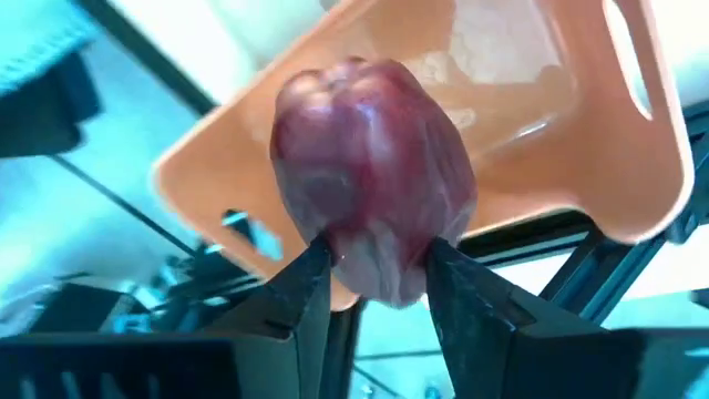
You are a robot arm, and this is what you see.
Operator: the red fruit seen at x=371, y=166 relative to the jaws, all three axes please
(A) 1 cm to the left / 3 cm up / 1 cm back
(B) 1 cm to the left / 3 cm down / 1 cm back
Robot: (A) 1 cm to the left / 3 cm up / 1 cm back
